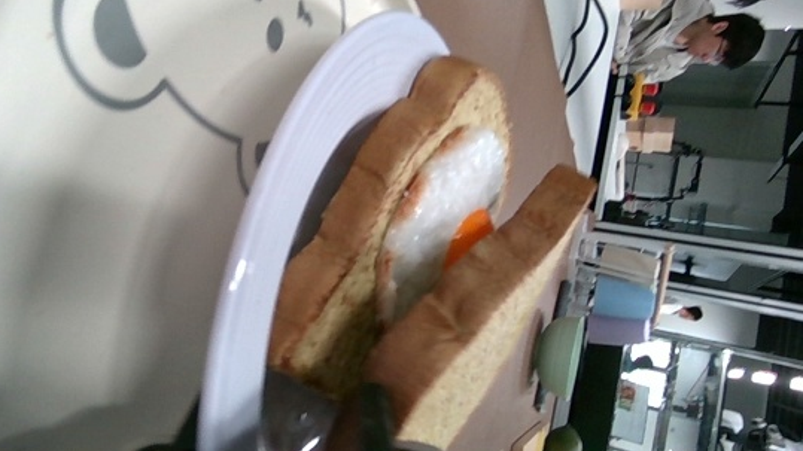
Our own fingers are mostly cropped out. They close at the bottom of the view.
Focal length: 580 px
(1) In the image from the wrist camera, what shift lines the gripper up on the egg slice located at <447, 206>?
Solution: right 0.050 m and up 0.063 m
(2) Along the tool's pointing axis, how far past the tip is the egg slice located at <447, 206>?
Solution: around 0.036 m
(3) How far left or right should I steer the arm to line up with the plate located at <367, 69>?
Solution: right 0.020 m
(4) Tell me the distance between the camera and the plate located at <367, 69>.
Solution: around 0.156 m
